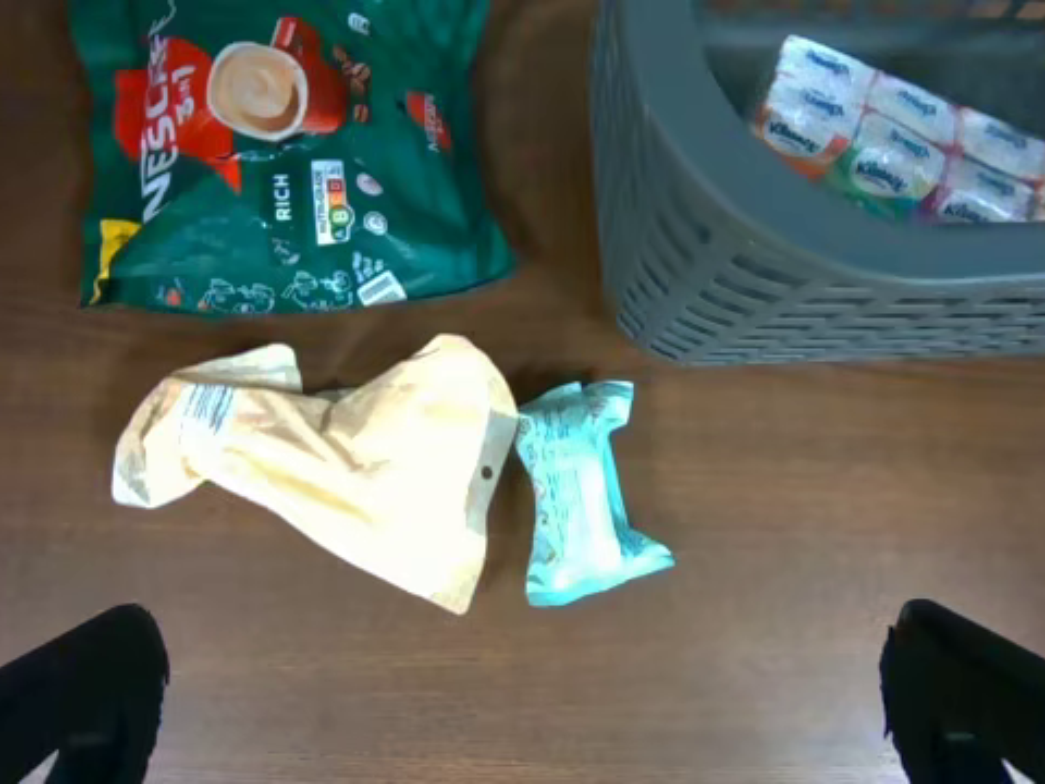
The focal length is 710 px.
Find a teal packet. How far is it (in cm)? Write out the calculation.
Pixel: (593, 554)
Opposite edges: (555, 389), (603, 591)
Span in the image = sqrt((603 - 555)**2 + (591 - 389)**2) = 208 px
Actual span ~ 11.4 cm
Distance from the camera = focal length * actual span / span in the image = 710 * 11.4 / 208 = 38.9 cm
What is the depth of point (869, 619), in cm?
42.5
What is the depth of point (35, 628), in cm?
37.8
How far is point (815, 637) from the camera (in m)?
0.419
